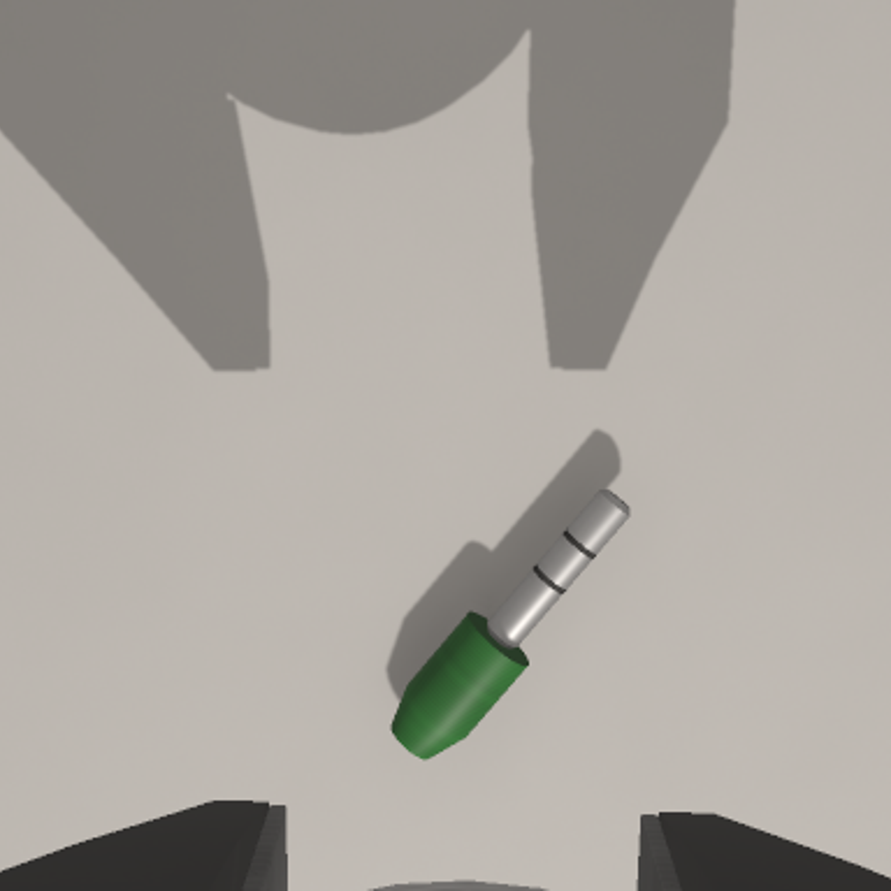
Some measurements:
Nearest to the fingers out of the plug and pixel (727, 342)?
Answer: plug
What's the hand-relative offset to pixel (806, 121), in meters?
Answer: right 0.053 / up 0.092 / forward 0.058
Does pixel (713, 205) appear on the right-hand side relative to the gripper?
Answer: yes
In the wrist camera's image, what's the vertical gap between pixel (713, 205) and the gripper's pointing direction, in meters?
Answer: up 0.079
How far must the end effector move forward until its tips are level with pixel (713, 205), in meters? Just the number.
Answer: 0.057
